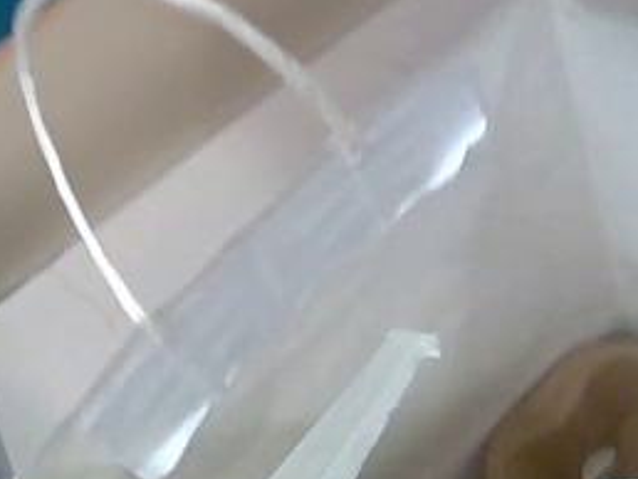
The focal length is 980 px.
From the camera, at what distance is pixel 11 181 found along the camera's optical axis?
0.677 m

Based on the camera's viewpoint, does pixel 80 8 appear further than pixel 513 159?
Yes

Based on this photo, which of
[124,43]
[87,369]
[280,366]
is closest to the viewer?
[280,366]

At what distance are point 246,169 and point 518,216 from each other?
1.061 ft

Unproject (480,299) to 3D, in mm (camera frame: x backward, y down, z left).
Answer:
(-375, 23, -58)

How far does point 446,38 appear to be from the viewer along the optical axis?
0.646 metres

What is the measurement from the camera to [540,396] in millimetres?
450

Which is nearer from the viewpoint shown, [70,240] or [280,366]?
[280,366]

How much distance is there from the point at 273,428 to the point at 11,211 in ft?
1.422

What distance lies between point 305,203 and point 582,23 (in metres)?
0.087

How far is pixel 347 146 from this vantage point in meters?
0.281

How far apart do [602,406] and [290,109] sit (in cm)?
30.1

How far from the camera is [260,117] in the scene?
2.199 ft

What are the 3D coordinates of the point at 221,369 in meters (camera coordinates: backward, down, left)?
(-0.292, 0.039, 0.030)

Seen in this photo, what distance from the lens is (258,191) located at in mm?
636

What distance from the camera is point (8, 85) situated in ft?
2.048

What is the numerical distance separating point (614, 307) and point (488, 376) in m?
0.070

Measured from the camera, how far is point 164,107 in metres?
0.706

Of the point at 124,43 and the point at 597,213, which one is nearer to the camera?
the point at 597,213

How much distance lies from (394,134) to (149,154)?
459mm

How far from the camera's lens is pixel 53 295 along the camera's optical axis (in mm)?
654

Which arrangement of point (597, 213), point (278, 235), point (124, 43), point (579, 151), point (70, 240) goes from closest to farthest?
point (278, 235)
point (579, 151)
point (597, 213)
point (124, 43)
point (70, 240)

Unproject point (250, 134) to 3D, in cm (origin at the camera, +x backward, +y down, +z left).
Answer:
(-66.3, -7.1, 4.7)
